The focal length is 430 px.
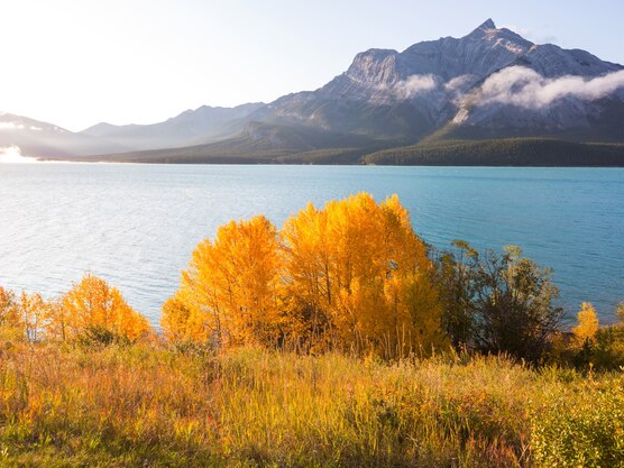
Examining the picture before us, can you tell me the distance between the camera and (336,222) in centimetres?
3830

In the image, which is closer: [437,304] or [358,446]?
[358,446]

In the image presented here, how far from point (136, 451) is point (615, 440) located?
6.73 metres

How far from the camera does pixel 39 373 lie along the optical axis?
915 centimetres

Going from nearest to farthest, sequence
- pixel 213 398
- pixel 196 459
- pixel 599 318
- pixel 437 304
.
pixel 196 459 < pixel 213 398 < pixel 437 304 < pixel 599 318

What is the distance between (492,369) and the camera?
12.5 meters

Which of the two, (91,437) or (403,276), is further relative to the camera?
(403,276)

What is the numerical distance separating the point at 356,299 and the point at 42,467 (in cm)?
2909

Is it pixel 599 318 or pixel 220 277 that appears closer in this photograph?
pixel 220 277

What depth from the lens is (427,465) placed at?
6.37m

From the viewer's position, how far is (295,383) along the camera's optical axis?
9142 mm

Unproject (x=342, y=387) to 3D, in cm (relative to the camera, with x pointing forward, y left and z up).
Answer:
(864, -62, -308)

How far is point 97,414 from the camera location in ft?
24.3

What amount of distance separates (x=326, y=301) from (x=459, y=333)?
42.6 feet

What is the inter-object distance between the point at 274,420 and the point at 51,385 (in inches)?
185

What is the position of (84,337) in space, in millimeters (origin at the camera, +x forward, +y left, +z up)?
(18229, 9718, -4424)

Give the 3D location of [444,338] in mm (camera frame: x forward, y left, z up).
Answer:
(34980, -10739, -8450)

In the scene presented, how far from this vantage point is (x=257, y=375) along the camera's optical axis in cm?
1012

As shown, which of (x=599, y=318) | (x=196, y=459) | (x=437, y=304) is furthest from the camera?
(x=599, y=318)

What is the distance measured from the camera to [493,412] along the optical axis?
311 inches

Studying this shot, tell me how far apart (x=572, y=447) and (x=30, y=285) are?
2726 inches

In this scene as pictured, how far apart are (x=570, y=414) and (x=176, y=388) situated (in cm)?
702

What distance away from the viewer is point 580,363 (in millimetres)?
31798
